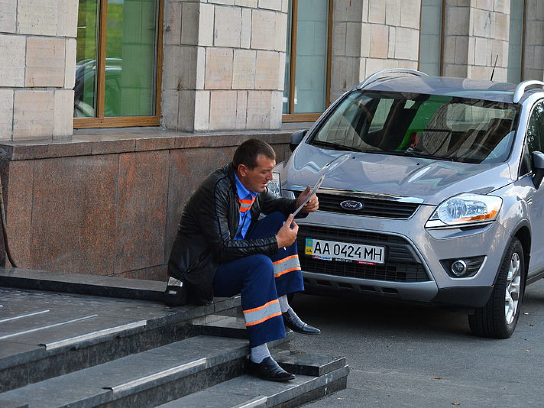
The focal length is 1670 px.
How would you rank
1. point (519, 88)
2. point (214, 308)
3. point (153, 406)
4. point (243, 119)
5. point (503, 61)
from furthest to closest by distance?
point (503, 61) → point (243, 119) → point (519, 88) → point (214, 308) → point (153, 406)

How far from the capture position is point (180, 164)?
1488 centimetres

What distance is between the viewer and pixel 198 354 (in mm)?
9040

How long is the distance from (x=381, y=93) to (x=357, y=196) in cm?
270

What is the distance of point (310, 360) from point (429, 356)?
6.00 feet

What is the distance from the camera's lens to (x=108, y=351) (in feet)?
28.3

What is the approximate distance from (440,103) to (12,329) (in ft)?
20.8

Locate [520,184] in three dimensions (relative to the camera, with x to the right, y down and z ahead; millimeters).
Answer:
(1920, -152, 12852)

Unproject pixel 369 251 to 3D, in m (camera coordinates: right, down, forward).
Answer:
(0.69, 0.34, 11.78)

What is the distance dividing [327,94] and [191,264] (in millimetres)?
12098

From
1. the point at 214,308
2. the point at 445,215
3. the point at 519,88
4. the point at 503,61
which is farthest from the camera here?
the point at 503,61

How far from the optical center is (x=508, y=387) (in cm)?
1026

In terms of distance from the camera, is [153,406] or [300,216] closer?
[153,406]

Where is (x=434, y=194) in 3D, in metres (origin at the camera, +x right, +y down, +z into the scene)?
(1.16, -0.07, 11.91)

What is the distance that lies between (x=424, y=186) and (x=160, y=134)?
3.64m

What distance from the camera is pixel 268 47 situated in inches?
688

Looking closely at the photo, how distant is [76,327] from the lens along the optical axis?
866cm

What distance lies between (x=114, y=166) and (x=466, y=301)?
10.6 ft

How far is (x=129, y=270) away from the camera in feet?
46.1

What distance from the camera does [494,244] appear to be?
11984 mm

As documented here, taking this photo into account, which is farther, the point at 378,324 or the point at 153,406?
the point at 378,324

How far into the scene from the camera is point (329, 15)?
2112cm
